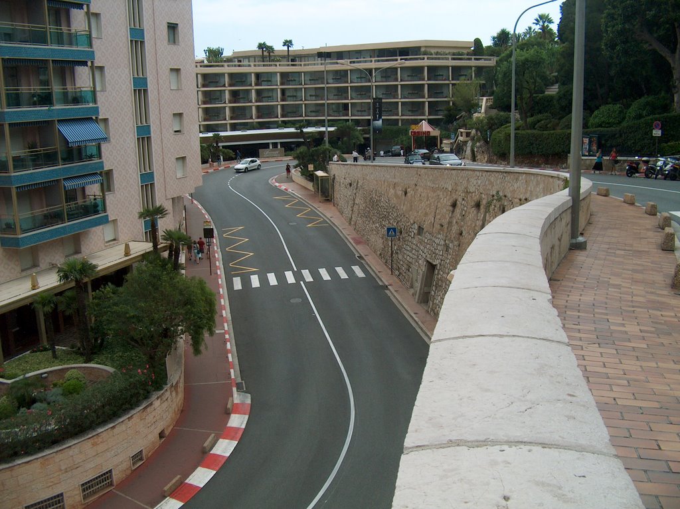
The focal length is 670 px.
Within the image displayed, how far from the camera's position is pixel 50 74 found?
87.7 feet

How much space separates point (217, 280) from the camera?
39.1 meters

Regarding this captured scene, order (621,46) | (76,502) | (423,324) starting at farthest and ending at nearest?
(621,46)
(423,324)
(76,502)

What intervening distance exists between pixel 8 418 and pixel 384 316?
1892 centimetres

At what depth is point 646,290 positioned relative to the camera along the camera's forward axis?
34.3 feet

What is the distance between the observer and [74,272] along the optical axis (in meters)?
23.1

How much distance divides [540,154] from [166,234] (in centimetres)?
3845

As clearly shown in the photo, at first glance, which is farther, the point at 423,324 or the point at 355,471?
the point at 423,324

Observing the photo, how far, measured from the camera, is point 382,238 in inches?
1720

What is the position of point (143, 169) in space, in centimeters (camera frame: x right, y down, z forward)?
(-1058, -460, 3603)

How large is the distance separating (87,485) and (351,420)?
28.5ft

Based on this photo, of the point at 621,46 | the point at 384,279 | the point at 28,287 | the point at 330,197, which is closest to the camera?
the point at 28,287

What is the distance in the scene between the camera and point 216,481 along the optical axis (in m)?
19.6

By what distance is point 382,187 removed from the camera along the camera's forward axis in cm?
4403

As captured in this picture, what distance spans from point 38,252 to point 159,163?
1157cm

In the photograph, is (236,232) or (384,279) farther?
(236,232)

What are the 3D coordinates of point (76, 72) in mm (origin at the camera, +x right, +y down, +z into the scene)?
(-11626, -8029, 29422)

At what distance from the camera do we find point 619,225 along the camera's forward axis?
18125 mm

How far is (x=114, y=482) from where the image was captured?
1969 centimetres

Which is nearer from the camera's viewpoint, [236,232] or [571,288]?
[571,288]

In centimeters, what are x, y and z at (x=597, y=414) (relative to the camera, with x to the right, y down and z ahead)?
(148, 92, 383)

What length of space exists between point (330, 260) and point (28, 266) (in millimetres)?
20222

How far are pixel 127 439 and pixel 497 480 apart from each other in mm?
19050
